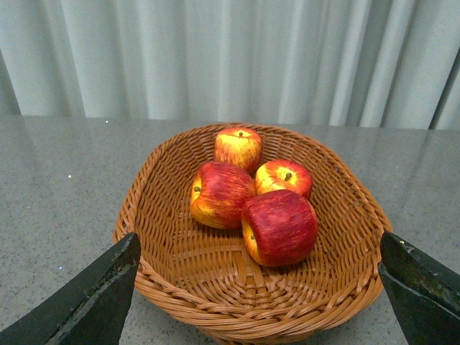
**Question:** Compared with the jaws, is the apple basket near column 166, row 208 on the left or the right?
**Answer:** Left.

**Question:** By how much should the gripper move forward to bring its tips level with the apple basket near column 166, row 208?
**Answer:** 189mm.

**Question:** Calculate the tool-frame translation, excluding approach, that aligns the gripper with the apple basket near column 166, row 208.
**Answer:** Left by 81mm, down by 127mm.

